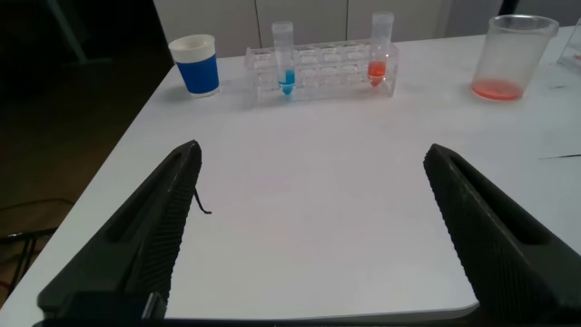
closer to viewer the spot at pixel <402, 178> vs the spot at pixel <40, 128>	the spot at pixel <402, 178>
distance camera to the spot at pixel <257, 217>	316 millimetres
more remote of the spot at pixel <113, 120> and the spot at pixel <403, 55>	the spot at pixel <113, 120>
the spot at pixel <49, 95> distance from lens	2564 millimetres
